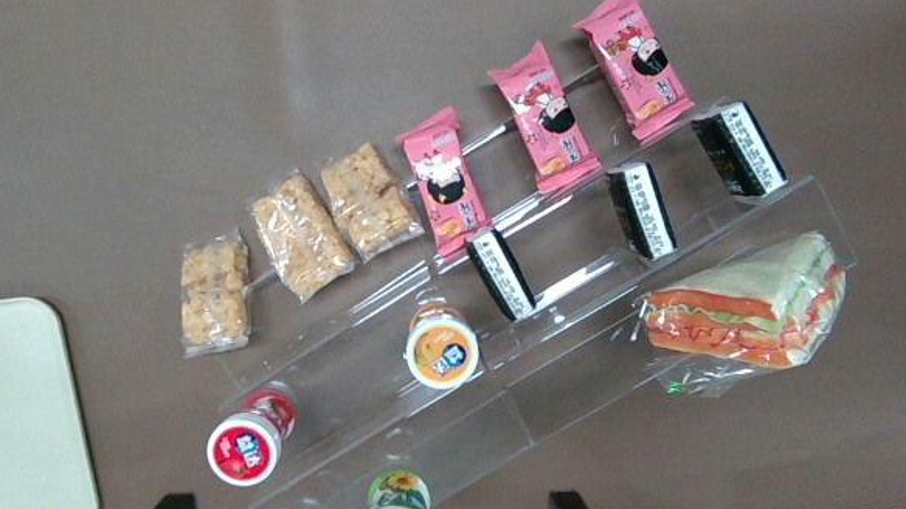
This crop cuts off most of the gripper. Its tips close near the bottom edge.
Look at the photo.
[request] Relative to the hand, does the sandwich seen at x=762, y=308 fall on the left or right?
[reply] right
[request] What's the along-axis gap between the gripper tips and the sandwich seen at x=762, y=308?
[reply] about 8.5 in
